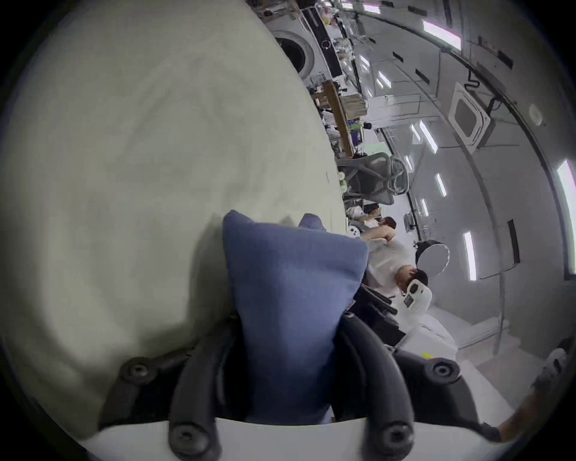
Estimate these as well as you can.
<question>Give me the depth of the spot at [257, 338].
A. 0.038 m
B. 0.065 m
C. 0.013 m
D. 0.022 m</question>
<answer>B.</answer>
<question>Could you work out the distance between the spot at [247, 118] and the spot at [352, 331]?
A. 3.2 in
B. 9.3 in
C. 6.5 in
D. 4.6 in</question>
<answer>C.</answer>
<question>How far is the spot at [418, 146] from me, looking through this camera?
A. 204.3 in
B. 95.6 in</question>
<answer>A.</answer>
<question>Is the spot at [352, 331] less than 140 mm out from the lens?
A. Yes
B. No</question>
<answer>A.</answer>
